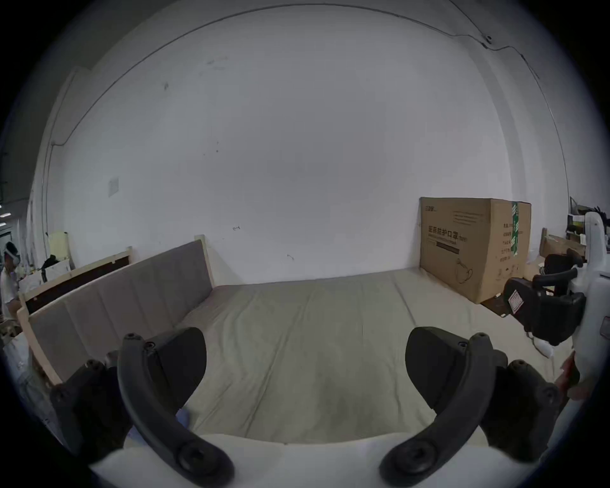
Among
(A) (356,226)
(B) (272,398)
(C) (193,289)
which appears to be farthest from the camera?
(A) (356,226)

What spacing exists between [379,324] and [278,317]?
427mm

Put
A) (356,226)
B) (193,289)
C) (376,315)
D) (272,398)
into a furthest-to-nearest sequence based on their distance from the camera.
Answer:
(356,226), (193,289), (376,315), (272,398)

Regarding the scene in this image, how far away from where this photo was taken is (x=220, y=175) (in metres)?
1.041

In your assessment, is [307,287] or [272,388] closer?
[272,388]

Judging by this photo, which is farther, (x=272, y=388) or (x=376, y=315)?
(x=376, y=315)

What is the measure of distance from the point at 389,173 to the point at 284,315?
40.81 inches

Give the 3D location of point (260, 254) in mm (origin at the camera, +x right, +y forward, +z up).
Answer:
(-286, 1144, -58)

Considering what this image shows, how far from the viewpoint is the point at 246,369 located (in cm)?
46.1

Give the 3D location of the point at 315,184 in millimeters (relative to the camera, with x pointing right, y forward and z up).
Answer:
(59, 1053, 364)

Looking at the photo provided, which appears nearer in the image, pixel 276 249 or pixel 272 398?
pixel 272 398

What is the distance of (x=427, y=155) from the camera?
0.970m

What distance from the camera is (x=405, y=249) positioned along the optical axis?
1128 millimetres

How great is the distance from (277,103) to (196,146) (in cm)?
62.3

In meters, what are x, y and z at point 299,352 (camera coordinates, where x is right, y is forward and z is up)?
(-0.019, 0.534, -0.358)

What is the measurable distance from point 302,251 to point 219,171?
2.502 ft

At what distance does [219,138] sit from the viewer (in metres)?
0.988

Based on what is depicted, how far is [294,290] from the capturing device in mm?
1022

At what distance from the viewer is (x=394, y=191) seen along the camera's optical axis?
1050 millimetres

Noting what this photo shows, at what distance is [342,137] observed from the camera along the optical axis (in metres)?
0.984

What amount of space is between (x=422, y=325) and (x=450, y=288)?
407 mm

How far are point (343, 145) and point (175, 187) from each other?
1193 mm

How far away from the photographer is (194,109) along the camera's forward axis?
0.928 meters
